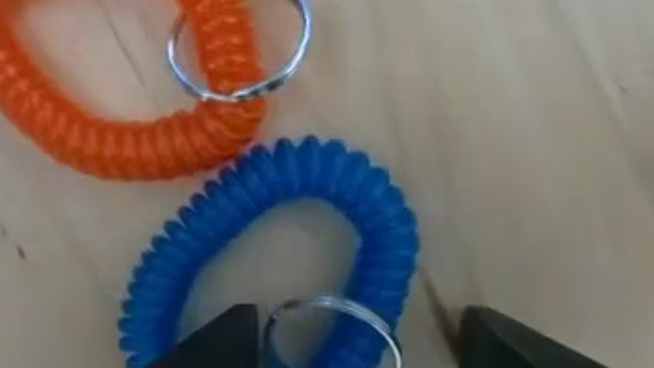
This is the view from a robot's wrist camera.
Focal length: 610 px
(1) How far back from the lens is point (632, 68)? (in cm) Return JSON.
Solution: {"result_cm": 10.2}
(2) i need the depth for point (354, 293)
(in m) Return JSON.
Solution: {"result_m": 0.101}
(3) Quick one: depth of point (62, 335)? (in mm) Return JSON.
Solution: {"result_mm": 111}
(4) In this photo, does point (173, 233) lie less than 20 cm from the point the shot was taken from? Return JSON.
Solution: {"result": true}
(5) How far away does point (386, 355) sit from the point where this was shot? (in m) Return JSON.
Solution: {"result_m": 0.107}
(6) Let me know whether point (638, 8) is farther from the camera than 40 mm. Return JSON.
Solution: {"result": true}
